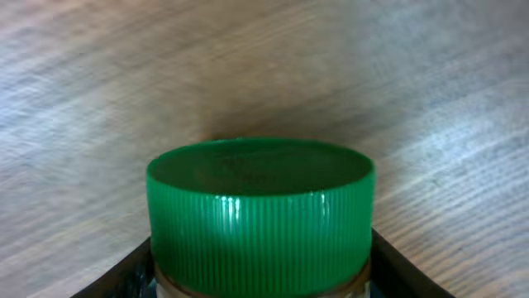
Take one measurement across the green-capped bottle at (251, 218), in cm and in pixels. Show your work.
Physical size ≈ 6.1 cm
Endpoints: (150, 218), (371, 218)
Size in pixels = 371 - 150 = 221 px
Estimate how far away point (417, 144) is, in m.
0.13
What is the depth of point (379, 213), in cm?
14.0
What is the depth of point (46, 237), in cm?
10.9
